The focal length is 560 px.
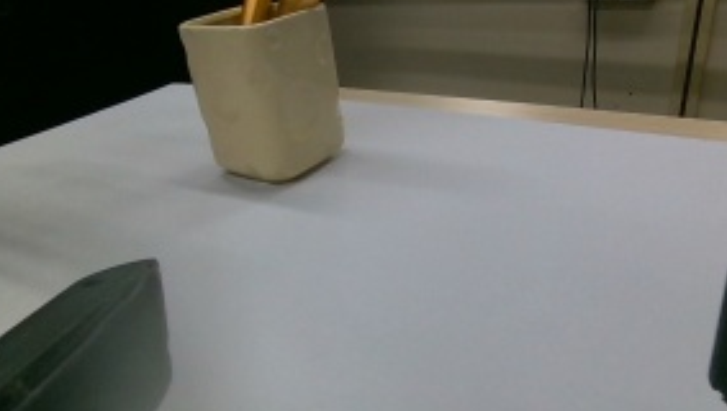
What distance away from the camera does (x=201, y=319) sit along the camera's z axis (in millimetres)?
269

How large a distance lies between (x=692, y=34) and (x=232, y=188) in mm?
1277

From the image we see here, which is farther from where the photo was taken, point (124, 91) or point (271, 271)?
point (124, 91)

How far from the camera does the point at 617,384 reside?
20.0 cm

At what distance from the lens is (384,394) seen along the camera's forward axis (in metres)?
0.21

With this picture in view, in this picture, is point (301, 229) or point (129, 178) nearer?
point (301, 229)

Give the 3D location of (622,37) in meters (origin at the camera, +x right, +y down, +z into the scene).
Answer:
(0.630, -0.408, 1.349)

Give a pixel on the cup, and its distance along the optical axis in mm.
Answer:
(268, 93), 366 mm

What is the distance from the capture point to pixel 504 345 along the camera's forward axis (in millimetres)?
226

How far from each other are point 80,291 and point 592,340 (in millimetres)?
201

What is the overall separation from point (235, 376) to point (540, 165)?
0.807 feet

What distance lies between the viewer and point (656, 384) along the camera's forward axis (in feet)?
0.65

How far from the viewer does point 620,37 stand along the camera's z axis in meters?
1.35

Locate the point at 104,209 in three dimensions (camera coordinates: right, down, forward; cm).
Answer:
(-18.1, 0.3, 39.8)

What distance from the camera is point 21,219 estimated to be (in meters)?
0.40

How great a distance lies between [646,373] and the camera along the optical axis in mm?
202

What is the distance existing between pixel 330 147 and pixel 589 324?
240 mm

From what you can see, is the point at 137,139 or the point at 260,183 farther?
the point at 137,139
